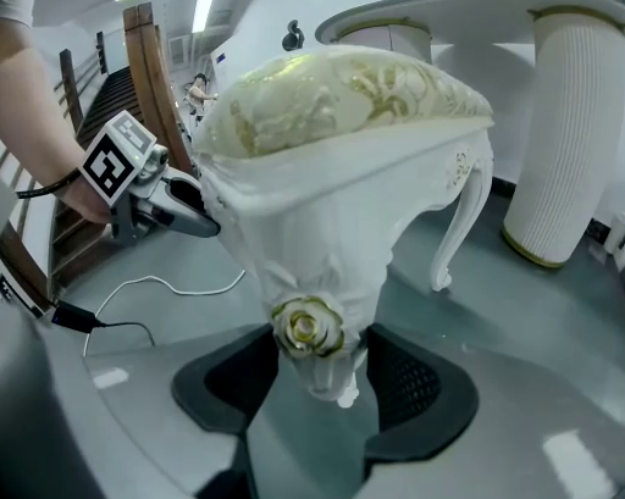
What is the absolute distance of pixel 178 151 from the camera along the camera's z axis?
0.816 m

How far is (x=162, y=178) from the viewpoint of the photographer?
0.209 meters

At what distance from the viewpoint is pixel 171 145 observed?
0.779 m

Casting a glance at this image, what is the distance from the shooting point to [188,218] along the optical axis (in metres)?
0.216

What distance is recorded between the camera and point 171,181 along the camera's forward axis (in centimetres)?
22.4

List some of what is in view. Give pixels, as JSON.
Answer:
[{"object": "domed cream cushion", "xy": [343, 110]}]

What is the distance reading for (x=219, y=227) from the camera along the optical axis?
0.841 feet

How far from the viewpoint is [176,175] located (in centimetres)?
23.5
